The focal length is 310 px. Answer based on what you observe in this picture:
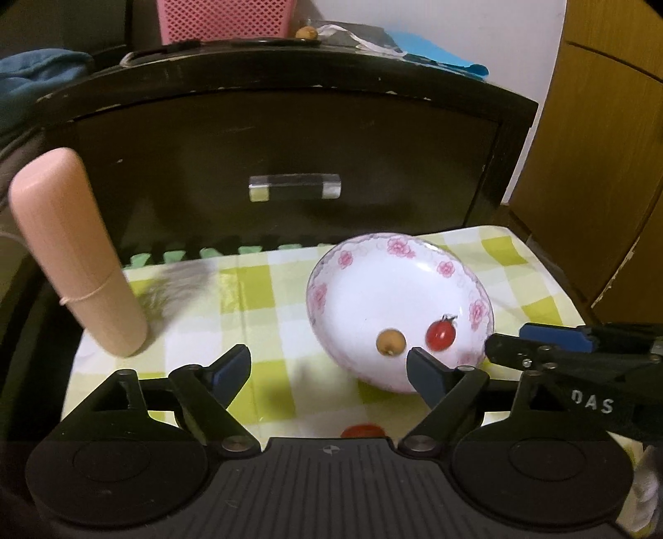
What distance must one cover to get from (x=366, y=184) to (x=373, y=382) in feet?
0.668

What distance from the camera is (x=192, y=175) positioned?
0.898 feet

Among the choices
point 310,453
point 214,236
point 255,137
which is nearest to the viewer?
point 310,453

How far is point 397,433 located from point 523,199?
34.84 inches

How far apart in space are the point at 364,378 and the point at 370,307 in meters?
0.091

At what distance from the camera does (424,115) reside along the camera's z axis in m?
0.268

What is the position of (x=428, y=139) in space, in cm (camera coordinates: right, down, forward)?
(10.3, -14.8, 29.0)

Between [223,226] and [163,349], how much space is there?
14.8 centimetres

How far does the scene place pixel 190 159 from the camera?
0.261m

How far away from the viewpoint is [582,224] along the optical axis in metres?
0.595

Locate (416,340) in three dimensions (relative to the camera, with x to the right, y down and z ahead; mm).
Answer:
(81, 57, 284)

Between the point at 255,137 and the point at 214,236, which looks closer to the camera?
the point at 255,137

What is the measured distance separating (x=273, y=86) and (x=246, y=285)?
198 mm

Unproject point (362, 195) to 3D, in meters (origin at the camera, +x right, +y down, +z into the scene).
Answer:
(0.034, -0.093, 0.330)

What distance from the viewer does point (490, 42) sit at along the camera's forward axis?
0.515m

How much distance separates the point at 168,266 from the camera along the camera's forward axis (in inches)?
12.51

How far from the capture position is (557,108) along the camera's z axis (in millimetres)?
591

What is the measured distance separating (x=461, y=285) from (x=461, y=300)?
0.058 feet

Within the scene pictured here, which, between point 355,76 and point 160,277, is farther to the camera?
point 160,277

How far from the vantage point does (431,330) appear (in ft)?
0.881

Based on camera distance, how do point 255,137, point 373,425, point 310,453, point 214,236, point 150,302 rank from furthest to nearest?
point 214,236 → point 150,302 → point 255,137 → point 373,425 → point 310,453

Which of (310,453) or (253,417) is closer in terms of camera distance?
(310,453)

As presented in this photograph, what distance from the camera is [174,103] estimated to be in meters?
0.216
